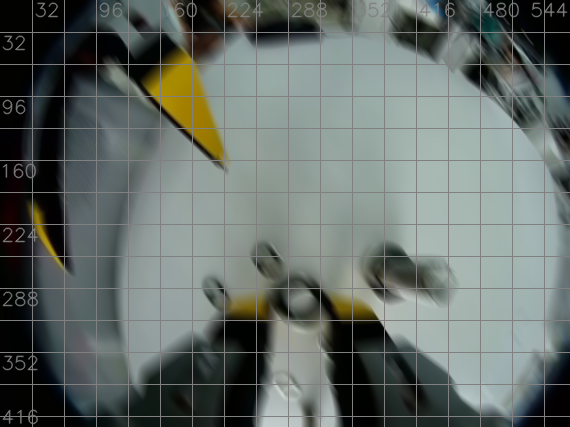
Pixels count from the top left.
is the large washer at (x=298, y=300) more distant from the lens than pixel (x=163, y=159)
No.

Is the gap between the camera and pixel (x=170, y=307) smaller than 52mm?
No.

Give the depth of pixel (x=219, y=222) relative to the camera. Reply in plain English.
Looks like 133mm.

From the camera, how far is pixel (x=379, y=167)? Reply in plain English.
About 134mm from the camera.

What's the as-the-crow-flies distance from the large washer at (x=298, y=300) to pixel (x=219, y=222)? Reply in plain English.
Roughly 79mm in a straight line.

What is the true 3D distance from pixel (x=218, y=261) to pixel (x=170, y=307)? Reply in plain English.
Straight line: 66mm.

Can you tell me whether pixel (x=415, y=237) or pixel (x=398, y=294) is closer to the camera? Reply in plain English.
Pixel (x=398, y=294) is the nearer one.

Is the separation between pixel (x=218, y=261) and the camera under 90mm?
No.

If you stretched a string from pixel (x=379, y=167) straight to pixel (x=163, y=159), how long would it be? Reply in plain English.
197mm

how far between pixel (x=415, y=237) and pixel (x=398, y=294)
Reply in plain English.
Close to 49mm.

